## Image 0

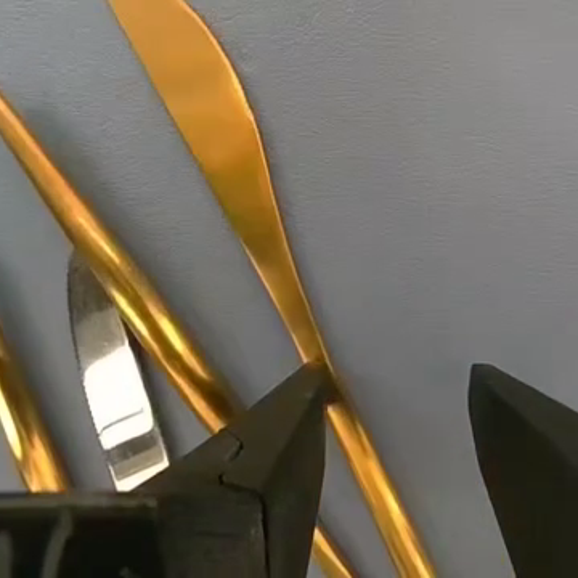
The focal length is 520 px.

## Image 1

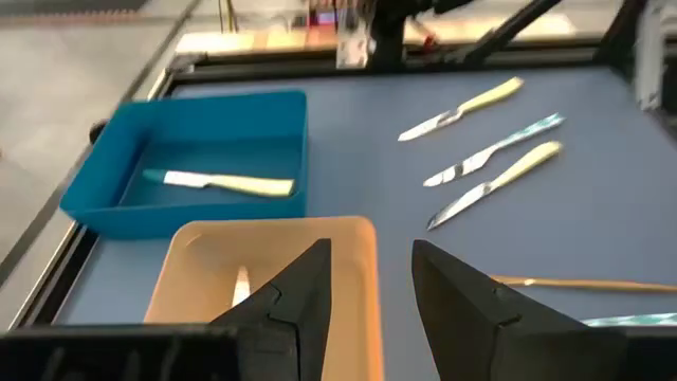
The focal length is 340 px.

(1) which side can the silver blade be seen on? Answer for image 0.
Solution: Left
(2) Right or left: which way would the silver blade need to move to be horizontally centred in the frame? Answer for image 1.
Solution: Left
